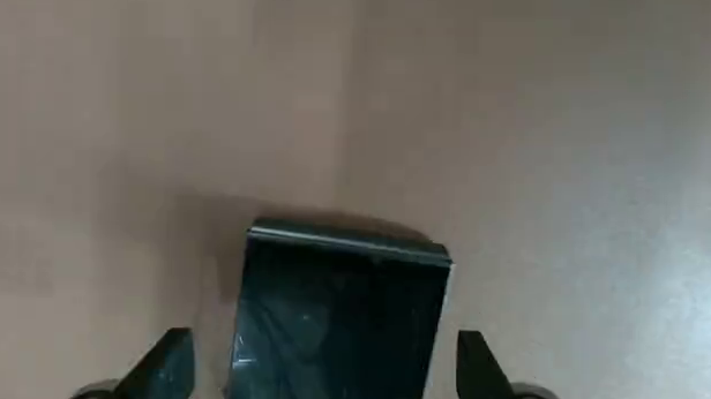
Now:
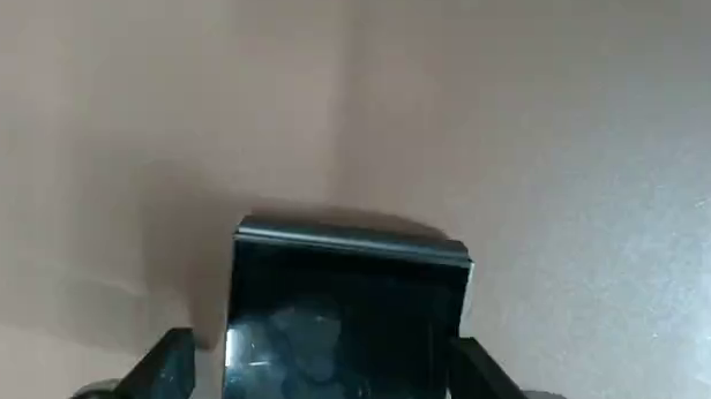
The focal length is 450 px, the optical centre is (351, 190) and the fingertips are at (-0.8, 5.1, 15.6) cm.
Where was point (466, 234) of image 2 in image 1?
[449, 236]
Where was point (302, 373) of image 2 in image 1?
[301, 358]
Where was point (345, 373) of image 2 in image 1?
[338, 359]
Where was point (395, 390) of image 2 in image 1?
[381, 375]
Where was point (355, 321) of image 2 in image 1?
[347, 313]
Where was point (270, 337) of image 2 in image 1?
[274, 326]
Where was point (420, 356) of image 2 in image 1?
[408, 344]
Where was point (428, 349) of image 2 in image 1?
[415, 338]
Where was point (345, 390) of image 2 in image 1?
[338, 374]
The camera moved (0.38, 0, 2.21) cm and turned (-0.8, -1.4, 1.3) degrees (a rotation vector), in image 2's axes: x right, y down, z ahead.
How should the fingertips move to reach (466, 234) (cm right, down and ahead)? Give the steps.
Same point in image 1: (449, 236)
Lens distortion: small
Corrected for the turn = (449, 236) rotated by (0.8, 1.4, -1.3) degrees = (461, 228)
Parallax in y = 228 − 234 = -6 px, too small to triangulate
Estimated depth ≈ 14.7 cm
Right of the camera = (x − centre x) × depth ÷ focal length = (466 − 351) × 14.7 ÷ 450 = 3.8 cm
Down from the camera = (y − centre y) × depth ÷ focal length = (234 − 190) × 14.7 ÷ 450 = 1.4 cm
From the fingertips = (right, down, depth) − fingertips = (3.8, 1.4, 14.7) − (-0.8, 5.1, 15.6) = (4.6, -3.7, -0.9) cm
If I closed now, would that point be between the fingertips? no
